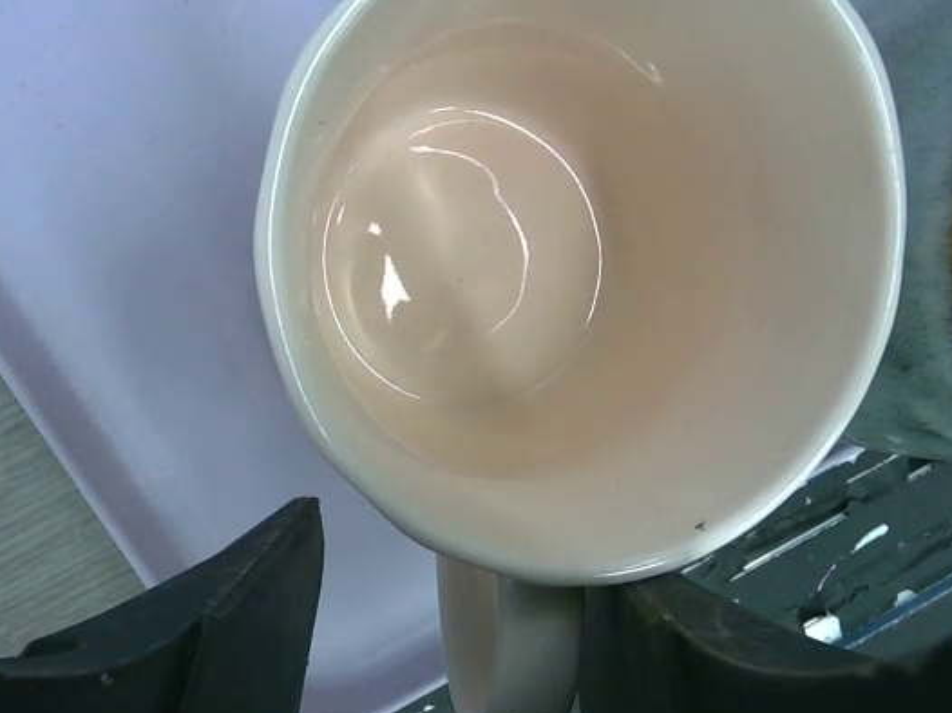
**Question:** How far is the lilac tray at (69,145) from where the fingertips are (millimetres)?
**Answer:** 112 millimeters.

